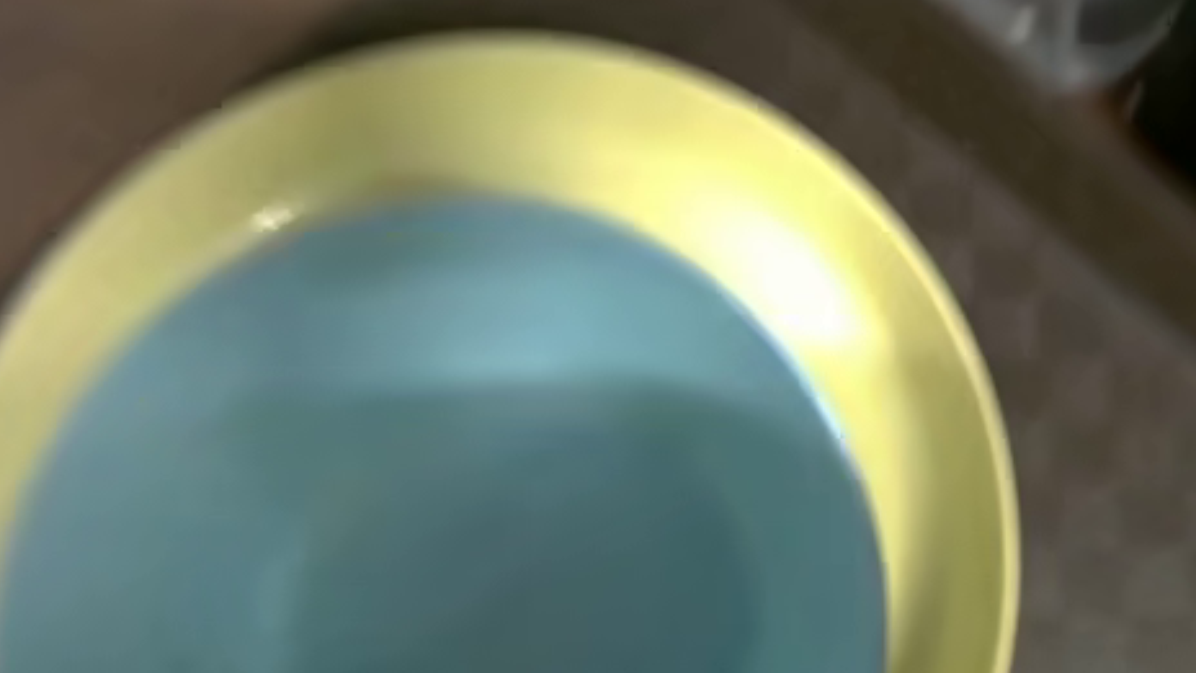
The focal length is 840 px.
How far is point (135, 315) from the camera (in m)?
0.160
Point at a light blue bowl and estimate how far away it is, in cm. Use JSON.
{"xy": [434, 527], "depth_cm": 16.5}
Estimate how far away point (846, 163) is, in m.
0.177
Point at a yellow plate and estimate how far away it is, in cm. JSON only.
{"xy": [936, 346], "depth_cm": 15.2}
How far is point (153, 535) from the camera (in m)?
0.160
